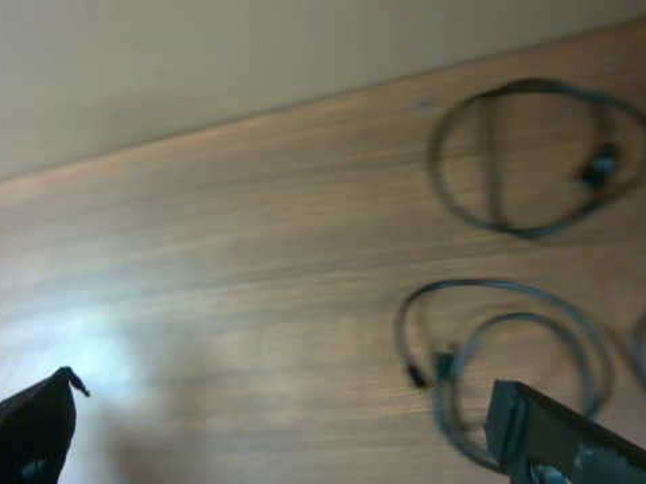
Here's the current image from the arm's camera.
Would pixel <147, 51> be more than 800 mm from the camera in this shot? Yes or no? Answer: no
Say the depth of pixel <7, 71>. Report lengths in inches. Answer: I'd estimate 18.4 in.
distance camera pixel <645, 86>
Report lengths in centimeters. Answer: It's roughly 49.1 cm from the lens.
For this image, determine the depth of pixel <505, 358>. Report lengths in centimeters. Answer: About 40.7 cm.
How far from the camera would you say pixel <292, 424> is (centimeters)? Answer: 41.6 cm.
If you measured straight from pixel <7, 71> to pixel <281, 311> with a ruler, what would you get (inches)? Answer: I get 16.3 in.
